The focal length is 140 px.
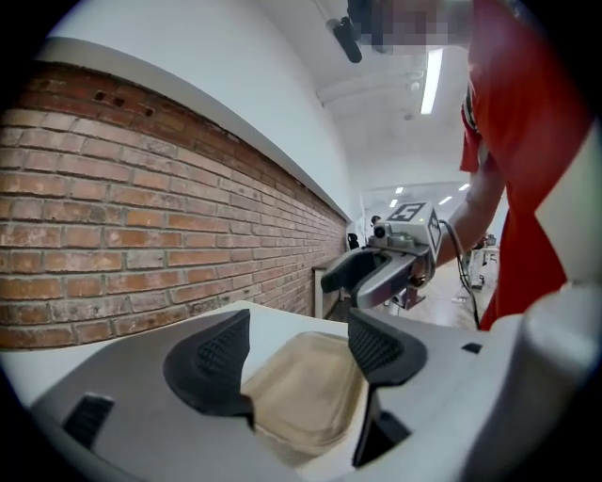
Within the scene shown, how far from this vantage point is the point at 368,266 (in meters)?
0.213

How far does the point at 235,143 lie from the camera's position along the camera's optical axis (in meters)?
0.569

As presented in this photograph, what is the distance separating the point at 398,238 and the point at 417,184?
3.491 metres

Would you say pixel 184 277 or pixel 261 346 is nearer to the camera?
pixel 261 346

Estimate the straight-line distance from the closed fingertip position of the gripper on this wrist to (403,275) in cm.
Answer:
10.9

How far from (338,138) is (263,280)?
270.8 cm

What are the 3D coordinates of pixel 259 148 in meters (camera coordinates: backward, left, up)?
(-0.637, 0.214, 0.479)

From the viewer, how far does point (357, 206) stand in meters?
2.981

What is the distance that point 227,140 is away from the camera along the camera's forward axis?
1.725ft

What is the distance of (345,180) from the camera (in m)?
2.455

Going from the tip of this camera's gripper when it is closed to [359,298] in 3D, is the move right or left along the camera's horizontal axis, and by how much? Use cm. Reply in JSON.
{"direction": "right", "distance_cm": 4.6}

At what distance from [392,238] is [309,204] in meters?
1.185

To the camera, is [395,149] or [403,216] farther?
[395,149]

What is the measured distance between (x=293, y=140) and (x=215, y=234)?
2.408 ft

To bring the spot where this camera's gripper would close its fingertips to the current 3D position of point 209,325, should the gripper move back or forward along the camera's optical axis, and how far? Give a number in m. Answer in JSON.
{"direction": "back", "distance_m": 0.049}

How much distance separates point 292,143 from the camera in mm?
769

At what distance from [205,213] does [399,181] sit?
136.61 inches

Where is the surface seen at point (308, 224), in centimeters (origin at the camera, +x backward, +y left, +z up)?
(-128.4, -7.3, 15.6)

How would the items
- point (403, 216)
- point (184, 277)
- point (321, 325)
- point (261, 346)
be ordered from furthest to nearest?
point (184, 277)
point (321, 325)
point (261, 346)
point (403, 216)

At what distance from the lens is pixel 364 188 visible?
9.548 ft

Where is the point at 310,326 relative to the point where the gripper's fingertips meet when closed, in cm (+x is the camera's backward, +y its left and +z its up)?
(-21.7, -1.7, -16.0)

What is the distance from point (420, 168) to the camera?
7.732 ft

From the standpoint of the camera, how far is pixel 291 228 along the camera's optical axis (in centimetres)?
100.7

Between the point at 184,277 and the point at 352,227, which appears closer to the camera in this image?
the point at 184,277

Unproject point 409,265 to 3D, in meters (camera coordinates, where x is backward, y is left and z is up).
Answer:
(-0.138, -0.123, -0.028)

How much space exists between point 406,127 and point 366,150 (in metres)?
1.038

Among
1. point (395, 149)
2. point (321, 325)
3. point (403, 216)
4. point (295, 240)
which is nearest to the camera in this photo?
point (403, 216)
